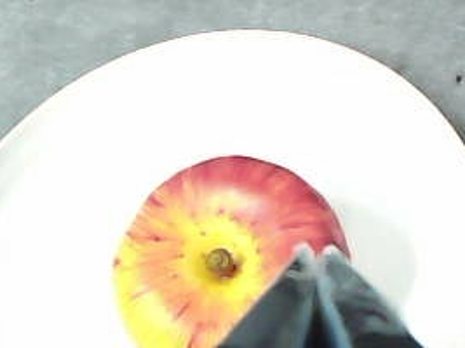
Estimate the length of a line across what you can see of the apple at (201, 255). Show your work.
Real span ≈ 6.2 cm
Endpoints: (122, 317), (300, 179)
Apparent span = √((300 − 122)² + (317 − 179)²) = 225 px
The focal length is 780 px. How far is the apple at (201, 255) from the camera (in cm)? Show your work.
Distance = focal length × real span / apparent span = 780 × 6.2 / 225 = 21.5 cm
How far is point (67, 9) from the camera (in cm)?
38.2
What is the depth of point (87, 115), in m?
0.317
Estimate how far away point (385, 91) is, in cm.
29.5
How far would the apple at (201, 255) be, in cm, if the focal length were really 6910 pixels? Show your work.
Distance = focal length × real span / apparent span = 6910 × 6.2 / 225 = 190.4 cm
